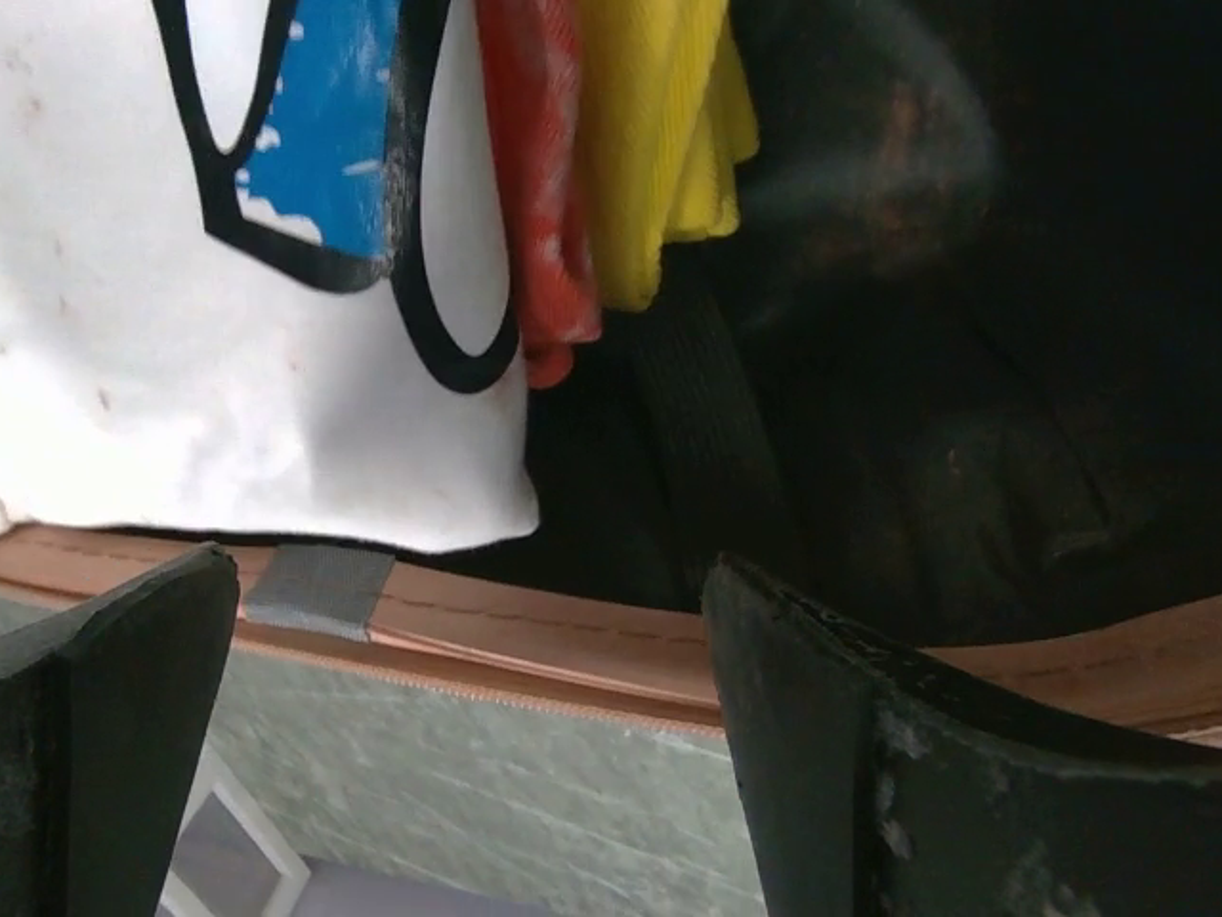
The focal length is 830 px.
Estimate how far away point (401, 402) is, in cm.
13.8
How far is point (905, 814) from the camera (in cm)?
7.6
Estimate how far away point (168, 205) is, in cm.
14.1
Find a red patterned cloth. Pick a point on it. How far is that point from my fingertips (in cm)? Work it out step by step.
Where the fingertips would meet: pixel (466, 560), depth ≈ 14.9 cm
Red patterned cloth: pixel (516, 81), depth ≈ 11.8 cm
Ahead = object depth - fingertip depth = 11.8 - 14.9 = -3.1 cm
Right of the fingertips ≈ 0.8 cm
Down from the fingertips ≈ -7.3 cm
Distance = √(ahead² + right² + down²) = √((-3.1)² + 0.8² + (-7.3)²) = 8.0 cm
